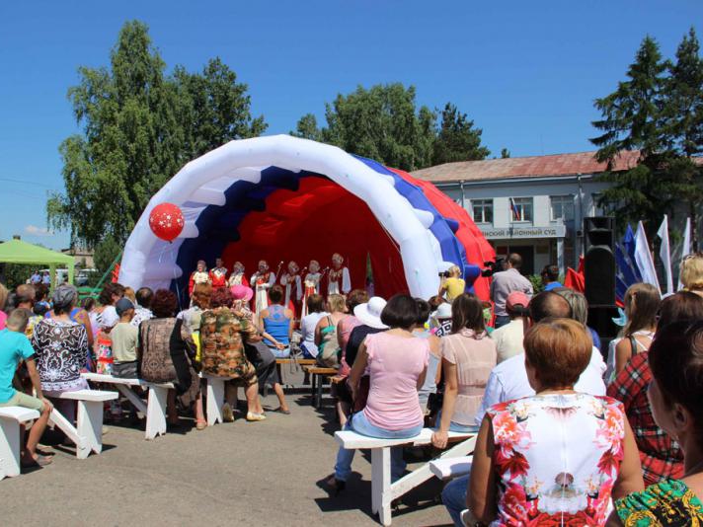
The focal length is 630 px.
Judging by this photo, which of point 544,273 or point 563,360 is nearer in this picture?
point 563,360

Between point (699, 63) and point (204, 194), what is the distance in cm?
2729

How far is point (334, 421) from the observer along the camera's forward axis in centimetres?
608

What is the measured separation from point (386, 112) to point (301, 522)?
117ft

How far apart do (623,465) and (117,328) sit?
16.1ft

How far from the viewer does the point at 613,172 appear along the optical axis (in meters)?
30.2

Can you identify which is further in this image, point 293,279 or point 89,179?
point 89,179

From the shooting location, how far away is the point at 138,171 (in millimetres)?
28401

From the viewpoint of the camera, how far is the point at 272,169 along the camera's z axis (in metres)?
11.6

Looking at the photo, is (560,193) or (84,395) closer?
(84,395)

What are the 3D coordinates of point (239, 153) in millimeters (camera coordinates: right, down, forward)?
(-1791, -1758, 10062)

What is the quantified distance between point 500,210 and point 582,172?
4.49m

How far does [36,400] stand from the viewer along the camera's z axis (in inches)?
177

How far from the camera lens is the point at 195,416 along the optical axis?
20.6 ft

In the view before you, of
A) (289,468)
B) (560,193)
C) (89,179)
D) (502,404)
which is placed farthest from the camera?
(560,193)

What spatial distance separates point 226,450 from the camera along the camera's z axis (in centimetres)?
506

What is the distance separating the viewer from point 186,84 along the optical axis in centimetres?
3266

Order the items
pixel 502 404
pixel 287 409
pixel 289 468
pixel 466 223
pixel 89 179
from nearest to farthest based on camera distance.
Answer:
pixel 502 404 → pixel 289 468 → pixel 287 409 → pixel 466 223 → pixel 89 179

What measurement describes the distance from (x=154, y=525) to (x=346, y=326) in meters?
2.50

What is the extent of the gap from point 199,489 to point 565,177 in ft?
101

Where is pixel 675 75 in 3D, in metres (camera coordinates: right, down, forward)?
(15.37, -8.92, 30.26)

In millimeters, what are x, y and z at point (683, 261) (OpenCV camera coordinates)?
(2403, -18, 4621)

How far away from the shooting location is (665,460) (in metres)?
2.35
